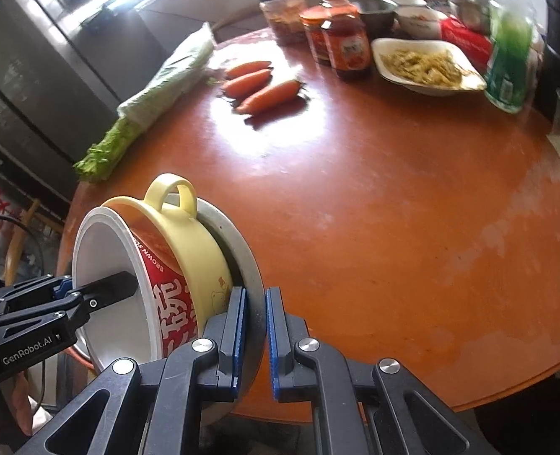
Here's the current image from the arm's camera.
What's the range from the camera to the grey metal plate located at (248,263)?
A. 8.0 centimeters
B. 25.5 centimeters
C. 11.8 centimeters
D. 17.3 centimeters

C.

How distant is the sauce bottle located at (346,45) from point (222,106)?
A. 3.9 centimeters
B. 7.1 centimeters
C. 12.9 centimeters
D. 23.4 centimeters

D.

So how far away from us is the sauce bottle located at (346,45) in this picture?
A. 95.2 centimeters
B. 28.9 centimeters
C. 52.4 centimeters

B.

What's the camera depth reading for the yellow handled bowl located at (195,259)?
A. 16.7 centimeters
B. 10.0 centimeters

B.

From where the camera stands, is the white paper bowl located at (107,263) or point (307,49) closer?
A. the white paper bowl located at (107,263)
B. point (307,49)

A.

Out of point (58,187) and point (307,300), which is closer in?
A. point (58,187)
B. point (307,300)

B.

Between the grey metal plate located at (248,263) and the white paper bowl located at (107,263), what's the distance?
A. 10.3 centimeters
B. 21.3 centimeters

A.

